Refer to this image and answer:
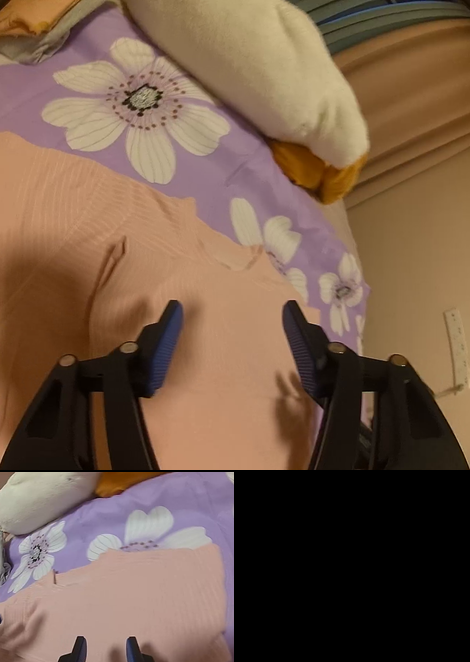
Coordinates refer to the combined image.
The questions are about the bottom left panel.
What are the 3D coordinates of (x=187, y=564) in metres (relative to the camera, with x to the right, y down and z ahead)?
(0.081, -0.005, 0.181)

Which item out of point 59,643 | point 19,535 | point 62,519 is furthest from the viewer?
point 19,535

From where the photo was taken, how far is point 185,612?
0.464 ft

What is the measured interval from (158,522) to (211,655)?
223 mm

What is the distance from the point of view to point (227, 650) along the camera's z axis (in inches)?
3.64

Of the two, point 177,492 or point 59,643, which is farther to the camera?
point 177,492

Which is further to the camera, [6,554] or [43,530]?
[6,554]

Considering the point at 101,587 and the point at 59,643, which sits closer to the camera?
the point at 59,643

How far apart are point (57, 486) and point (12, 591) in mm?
267

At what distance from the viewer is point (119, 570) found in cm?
22.8

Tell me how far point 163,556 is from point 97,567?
0.332 feet

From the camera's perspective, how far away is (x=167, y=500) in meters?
0.262

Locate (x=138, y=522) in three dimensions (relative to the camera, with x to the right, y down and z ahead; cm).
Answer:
(3.8, -8.0, 28.8)

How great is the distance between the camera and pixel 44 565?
1.179 ft

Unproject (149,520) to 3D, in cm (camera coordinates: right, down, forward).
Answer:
(5.6, -8.2, 28.0)

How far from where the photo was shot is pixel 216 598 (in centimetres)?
13.5

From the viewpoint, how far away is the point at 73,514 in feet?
1.168

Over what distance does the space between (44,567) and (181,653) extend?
33.0cm

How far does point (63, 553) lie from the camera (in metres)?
0.349

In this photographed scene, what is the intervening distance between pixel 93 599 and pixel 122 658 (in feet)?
0.308

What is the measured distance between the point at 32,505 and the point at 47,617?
0.272 metres

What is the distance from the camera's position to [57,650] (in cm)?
16.7

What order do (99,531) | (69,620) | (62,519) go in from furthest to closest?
(62,519)
(99,531)
(69,620)
